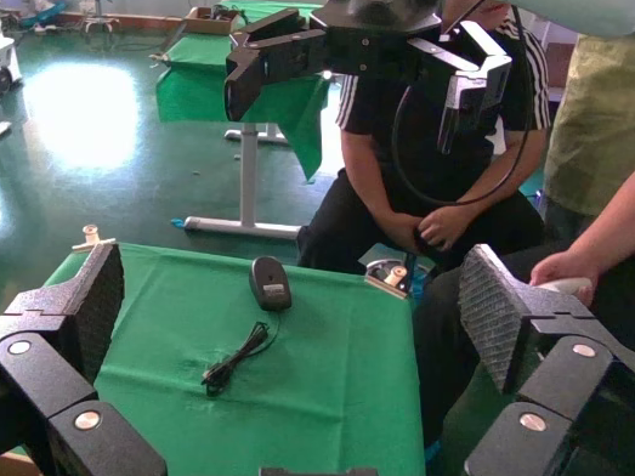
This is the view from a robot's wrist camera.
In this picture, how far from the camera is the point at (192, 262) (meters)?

0.901

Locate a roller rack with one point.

no roller rack visible

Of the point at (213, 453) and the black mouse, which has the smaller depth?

point at (213, 453)

